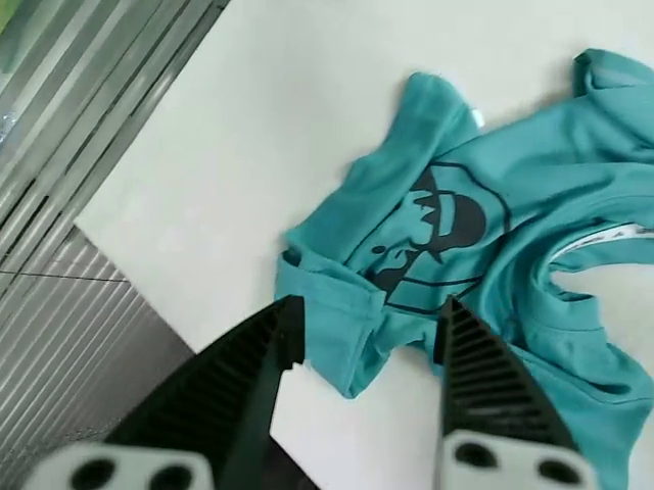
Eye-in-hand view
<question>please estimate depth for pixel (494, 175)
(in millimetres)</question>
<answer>293</answer>
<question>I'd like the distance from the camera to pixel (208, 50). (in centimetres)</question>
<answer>40.4</answer>
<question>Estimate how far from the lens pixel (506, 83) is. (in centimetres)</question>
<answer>31.8</answer>
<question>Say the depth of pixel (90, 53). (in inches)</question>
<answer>16.8</answer>
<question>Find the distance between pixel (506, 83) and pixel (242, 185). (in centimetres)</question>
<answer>20.9</answer>
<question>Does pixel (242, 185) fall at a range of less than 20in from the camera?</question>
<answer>yes</answer>
